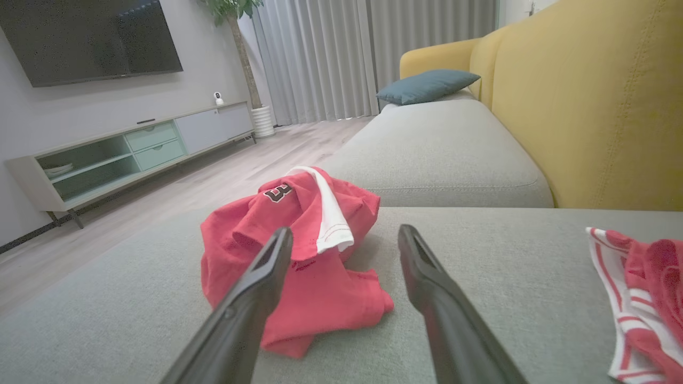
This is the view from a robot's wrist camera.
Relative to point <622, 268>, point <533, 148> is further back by 437 mm.
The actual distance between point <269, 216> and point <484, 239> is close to 230 mm.
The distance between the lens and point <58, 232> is 1628 mm.
